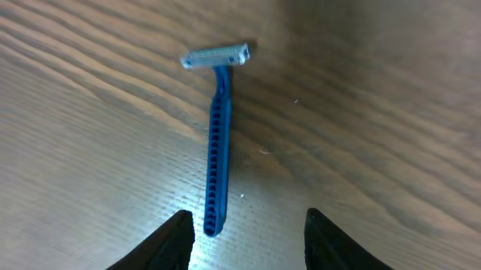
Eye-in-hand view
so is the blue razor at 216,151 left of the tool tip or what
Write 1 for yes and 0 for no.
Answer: 1
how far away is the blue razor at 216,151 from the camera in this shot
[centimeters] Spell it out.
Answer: fifteen centimetres
